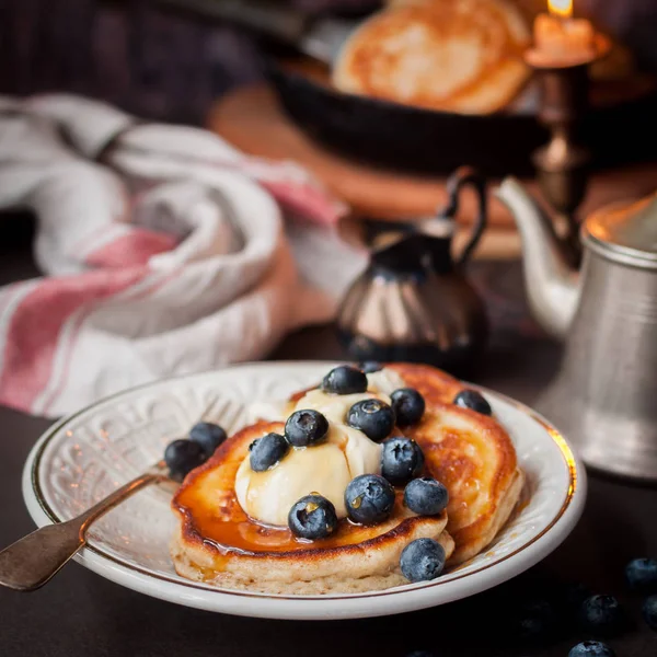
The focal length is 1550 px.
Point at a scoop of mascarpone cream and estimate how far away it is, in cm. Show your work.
Position in the image: (319, 458)
Endpoints: (253, 517), (402, 379)
Span in the image = √((402 − 253)² + (517 − 379)²) = 203 px
Real span ≈ 6.7 cm
Distance = focal length × real span / span in the image = 1550 × 6.7 / 203 = 51.2 cm
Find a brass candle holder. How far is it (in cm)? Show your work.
Position in the image: (564, 137)
Endpoints: (566, 60), (571, 262)
Span in the image = √((571 − 566)² + (262 − 60)²) = 202 px
Real span ≈ 9.5 cm
Distance = focal length × real span / span in the image = 1550 × 9.5 / 202 = 72.9 cm
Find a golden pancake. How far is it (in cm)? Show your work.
Position in the image: (276, 549)
Endpoints: (175, 514), (449, 553)
Span in the image = √((449 − 175)² + (553 − 514)²) = 277 px
Real span ≈ 8.7 cm
Distance = focal length × real span / span in the image = 1550 × 8.7 / 277 = 48.7 cm
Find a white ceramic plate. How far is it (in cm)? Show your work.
Position in the image: (150, 520)
Endpoints: (23, 476), (575, 520)
Span in the image = √((575 − 23)² + (520 − 476)²) = 554 px
Real span ≈ 19.4 cm
Distance = focal length × real span / span in the image = 1550 × 19.4 / 554 = 54.3 cm
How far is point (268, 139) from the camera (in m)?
0.964
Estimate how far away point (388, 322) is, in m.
0.682
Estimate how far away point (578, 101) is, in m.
0.714
